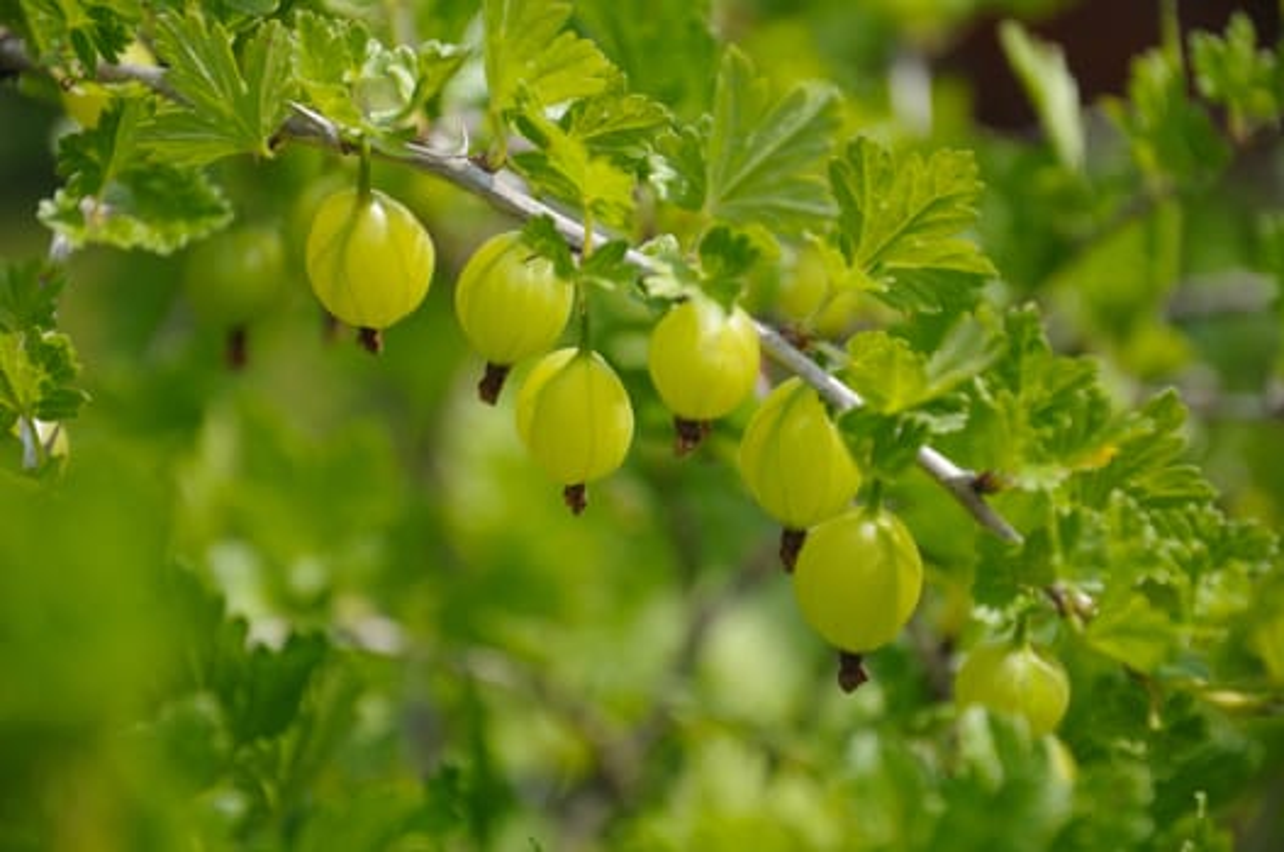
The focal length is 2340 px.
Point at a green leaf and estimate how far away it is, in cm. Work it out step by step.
Location: (127, 191)
Edge pixels: (59, 169), (225, 222)
Size in the image = sqrt((225 - 59)^2 + (222 - 169)^2) = 174 px
Physical size: about 2.4 cm
Depth = focal length * physical size / size in the image = 2340 * 2.4 / 174 = 32.3 cm
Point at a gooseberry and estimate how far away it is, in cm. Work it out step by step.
Location: (797, 458)
Edge pixels: (778, 385), (812, 524)
Size in the image = sqrt((812 - 778)^2 + (524 - 385)^2) = 143 px
Physical size: about 1.8 cm
Depth = focal length * physical size / size in the image = 2340 * 1.8 / 143 = 29.5 cm
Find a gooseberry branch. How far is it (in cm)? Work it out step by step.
Location: (639, 259)
Edge pixels: (296, 105), (1019, 536)
Size in the image = sqrt((1019 - 296)^2 + (536 - 105)^2) = 842 px
Physical size: about 10.5 cm
Depth = focal length * physical size / size in the image = 2340 * 10.5 / 842 = 29.2 cm
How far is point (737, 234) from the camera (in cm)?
28.4
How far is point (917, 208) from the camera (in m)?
0.30
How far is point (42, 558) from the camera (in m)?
0.21
